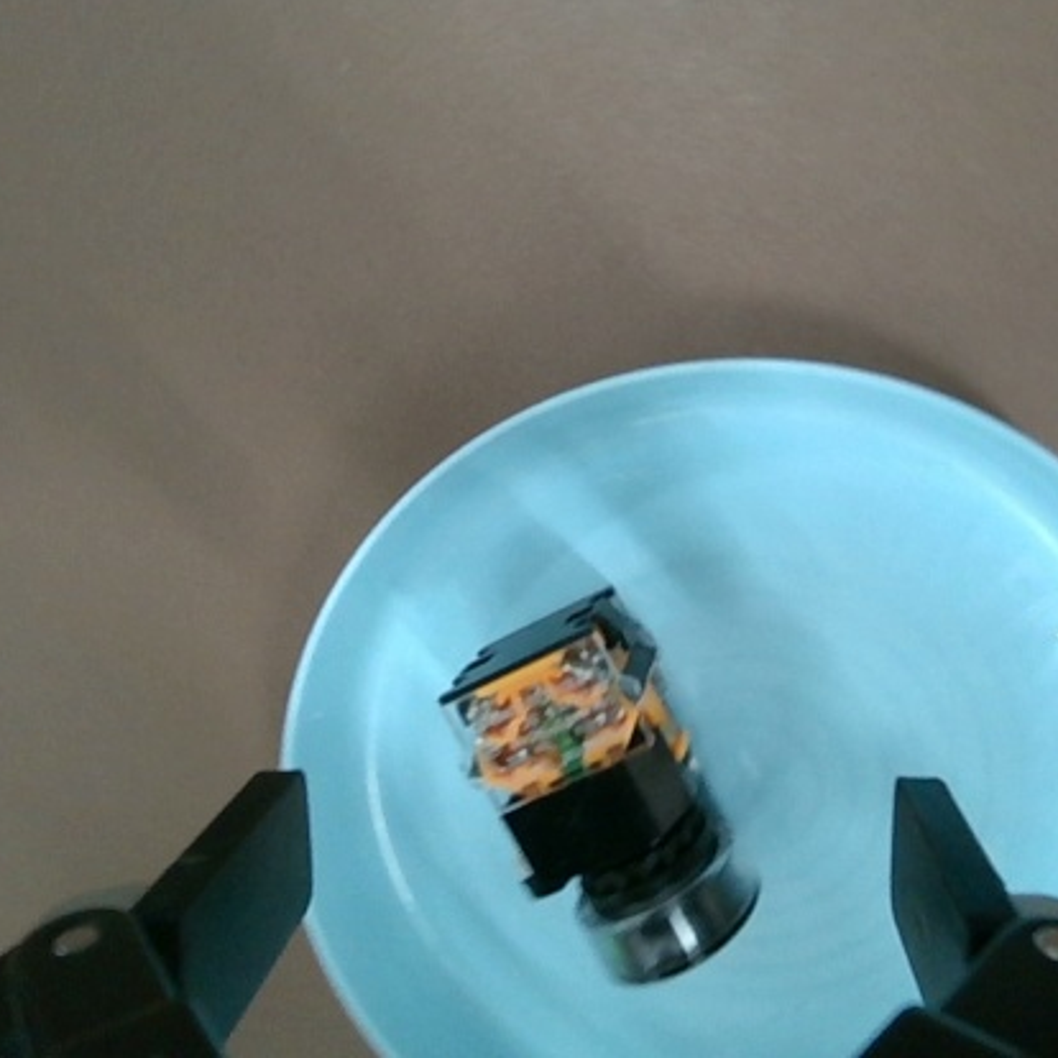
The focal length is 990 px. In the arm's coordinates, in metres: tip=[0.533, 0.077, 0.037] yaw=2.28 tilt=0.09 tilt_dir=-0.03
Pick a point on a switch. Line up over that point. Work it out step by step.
Switch: at (581, 765)
Spot straight below the gripper: (612, 777)
Offset right in the image ≈ -0.006 m
Offset up in the image ≈ 0.001 m
Image right, in the arm's axes = (cos(yaw), sin(yaw)) = (cos(2.28), sin(2.28)) = (-0.651, 0.759)
Image up, in the arm's axes = (-sin(yaw), cos(yaw)) = (-0.759, -0.651)
Move = offset right · image right + offset up · image up = -0.006 · (-0.651, 0.759) + 0.001 · (-0.759, -0.651) = (0.003, -0.005) m
Goal = tip + move = (0.533, 0.077) + (0.003, -0.005) = (0.536, 0.072) m
Length of the move = √(0.003² + (-0.005)²) = 0.006 m
Lined up to begin with (within 0.02 m)? 0.006 < 0.02, so yes
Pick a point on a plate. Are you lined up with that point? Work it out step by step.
Plate: at (911, 573)
Spot straight below the gripper: (612, 777)
Offset right in the image ≈ 0.058 m
Offset up in the image ≈ 0.032 m
Image right, in the arm's axes = (cos(yaw), sin(yaw)) = (cos(2.28), sin(2.28)) = (-0.651, 0.759)
Image up, in the arm's axes = (-sin(yaw), cos(yaw)) = (-0.759, -0.651)
Move = offset right · image right + offset up · image up = 0.058 · (-0.651, 0.759) + 0.032 · (-0.759, -0.651) = (-0.062, 0.023) m
Goal = tip + move = (0.533, 0.077) + (-0.062, 0.023) = (0.471, 0.100) m
Length of the move = √((-0.062)² + 0.023²) = 0.066 m
Lined up (within 0.02 m)? 0.066 ≥ 0.02, so no
